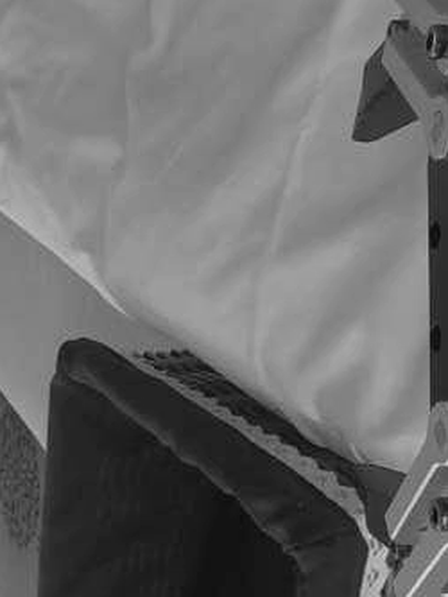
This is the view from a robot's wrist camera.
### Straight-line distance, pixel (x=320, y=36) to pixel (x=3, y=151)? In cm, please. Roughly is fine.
roughly 49 cm

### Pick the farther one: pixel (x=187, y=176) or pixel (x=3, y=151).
pixel (x=3, y=151)

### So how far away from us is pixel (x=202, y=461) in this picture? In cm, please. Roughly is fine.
Around 37 cm.

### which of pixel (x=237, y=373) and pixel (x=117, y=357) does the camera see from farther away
That would be pixel (x=117, y=357).

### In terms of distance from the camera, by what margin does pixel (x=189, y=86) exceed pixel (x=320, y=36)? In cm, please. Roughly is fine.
Roughly 9 cm.

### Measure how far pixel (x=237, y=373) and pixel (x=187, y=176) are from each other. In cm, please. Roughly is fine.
It comes to 12 cm.

